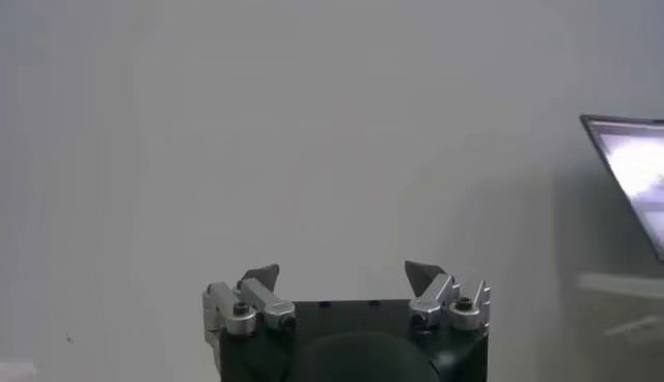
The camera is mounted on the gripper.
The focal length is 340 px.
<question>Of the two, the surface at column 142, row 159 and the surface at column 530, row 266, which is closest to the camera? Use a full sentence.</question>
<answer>Between the surface at column 142, row 159 and the surface at column 530, row 266, the lens is nearest to the surface at column 142, row 159.</answer>
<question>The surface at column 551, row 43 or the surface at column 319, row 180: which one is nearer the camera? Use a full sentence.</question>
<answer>Of the surface at column 551, row 43 and the surface at column 319, row 180, the shallower in depth is the surface at column 319, row 180.</answer>
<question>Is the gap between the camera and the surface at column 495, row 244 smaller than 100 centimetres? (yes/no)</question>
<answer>yes</answer>
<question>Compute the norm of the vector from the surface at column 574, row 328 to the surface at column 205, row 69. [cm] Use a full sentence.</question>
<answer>A string stretched from the surface at column 574, row 328 to the surface at column 205, row 69 would measure 78 centimetres.</answer>
